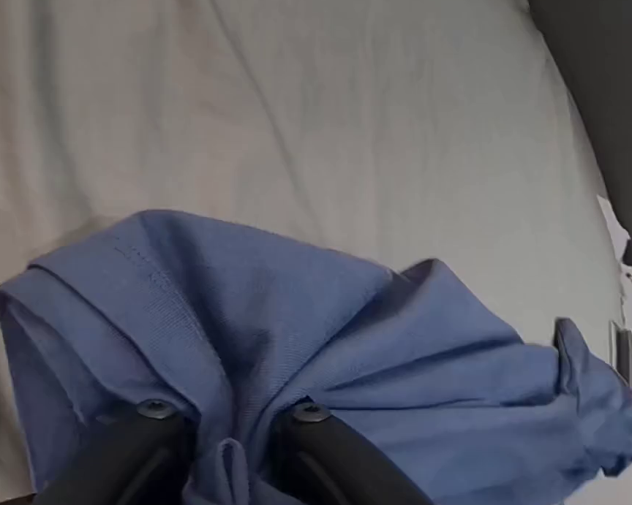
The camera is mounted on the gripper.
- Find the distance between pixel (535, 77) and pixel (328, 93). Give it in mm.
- 726 mm
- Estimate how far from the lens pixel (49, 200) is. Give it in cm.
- Roughly 12.5 cm from the viewpoint.
